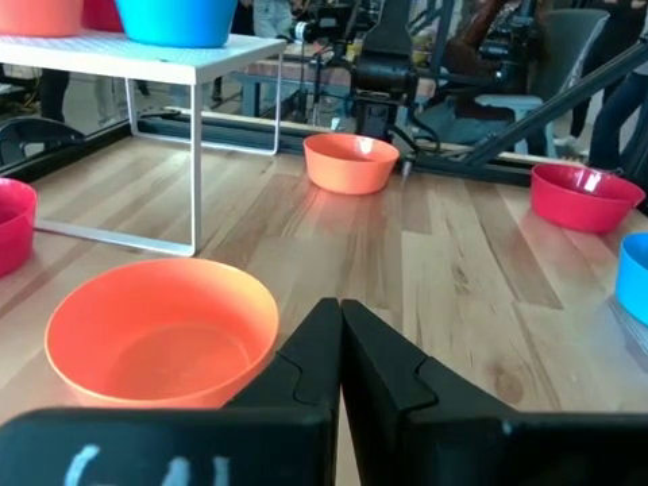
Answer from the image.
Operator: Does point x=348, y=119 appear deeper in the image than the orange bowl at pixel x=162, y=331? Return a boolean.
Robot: true
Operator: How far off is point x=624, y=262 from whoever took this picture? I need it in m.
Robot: 0.371 meters
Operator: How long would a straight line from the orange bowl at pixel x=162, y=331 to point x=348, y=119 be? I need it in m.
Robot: 0.479 meters
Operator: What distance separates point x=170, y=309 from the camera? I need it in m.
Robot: 0.288 meters
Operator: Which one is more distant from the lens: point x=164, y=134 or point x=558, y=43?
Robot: point x=558, y=43
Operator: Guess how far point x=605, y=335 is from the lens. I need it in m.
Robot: 0.346 meters
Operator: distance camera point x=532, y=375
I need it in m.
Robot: 0.297 meters
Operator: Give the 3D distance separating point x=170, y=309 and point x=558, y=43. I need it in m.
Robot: 1.766 meters
